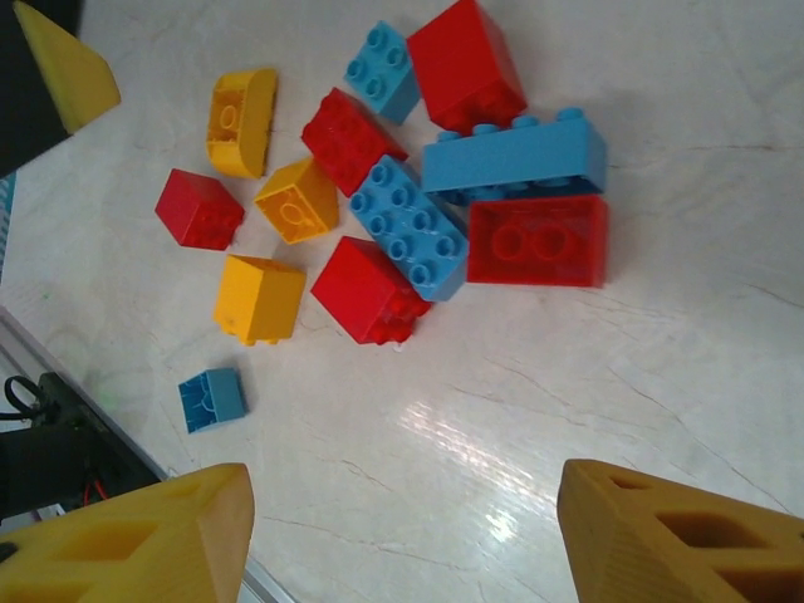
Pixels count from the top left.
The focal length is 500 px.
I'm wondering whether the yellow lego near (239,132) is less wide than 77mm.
Yes
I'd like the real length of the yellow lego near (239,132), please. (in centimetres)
Around 6cm, longest side.
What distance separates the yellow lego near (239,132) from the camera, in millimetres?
The depth is 275mm.
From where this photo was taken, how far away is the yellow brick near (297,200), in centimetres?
It's 25cm away.
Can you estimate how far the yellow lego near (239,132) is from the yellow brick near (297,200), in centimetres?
The distance is about 6cm.
